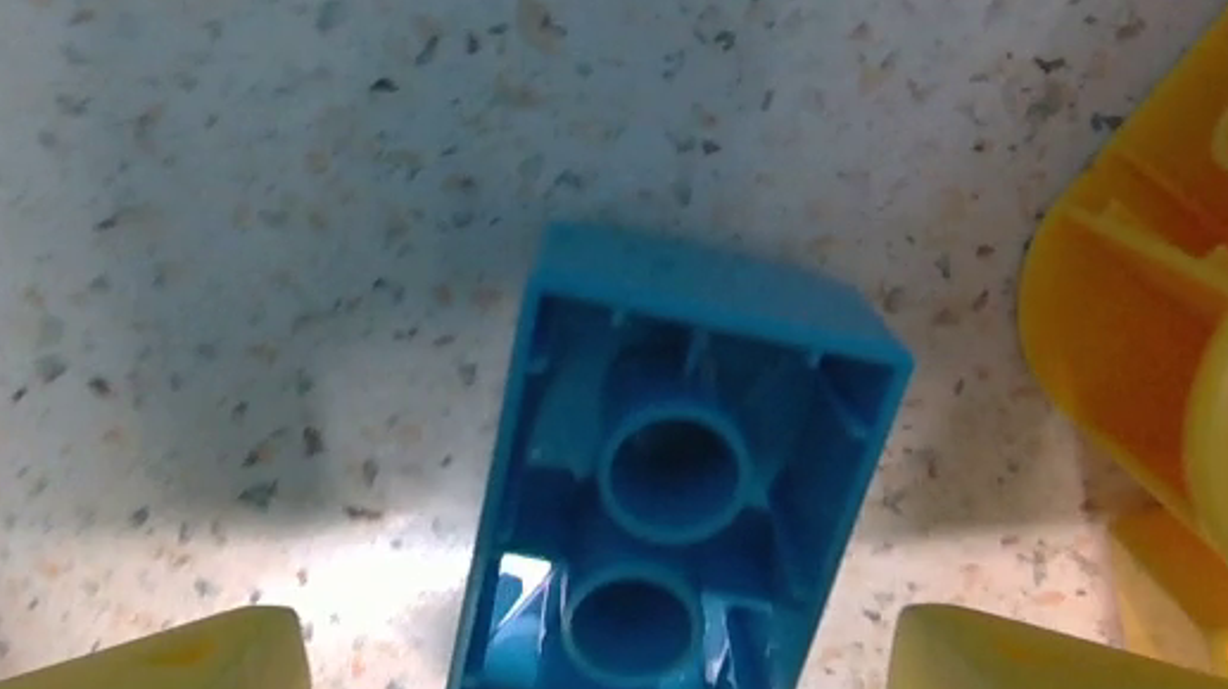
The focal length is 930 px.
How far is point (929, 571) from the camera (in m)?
0.107
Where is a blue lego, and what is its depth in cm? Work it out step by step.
Pixel: (704, 397)
Opposite edges: (478, 537), (822, 607)
Size in pixels = sqrt((822 - 478)^2 + (607 - 537)^2) = 351 px
Physical size ≈ 3.1 cm
Depth = focal length * physical size / size in pixels = 930 * 3.1 / 351 = 8.2 cm
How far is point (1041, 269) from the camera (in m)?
0.093
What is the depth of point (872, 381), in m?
0.076
